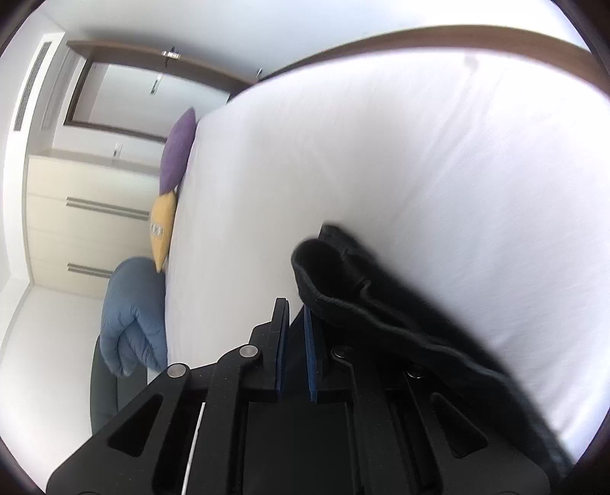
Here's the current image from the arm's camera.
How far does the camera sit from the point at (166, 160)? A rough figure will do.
87cm.
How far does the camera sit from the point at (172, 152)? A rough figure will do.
85cm.
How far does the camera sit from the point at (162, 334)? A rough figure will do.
91cm.
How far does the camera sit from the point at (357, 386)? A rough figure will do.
6cm.
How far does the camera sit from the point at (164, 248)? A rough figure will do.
98cm.
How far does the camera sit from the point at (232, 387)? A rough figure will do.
6cm.
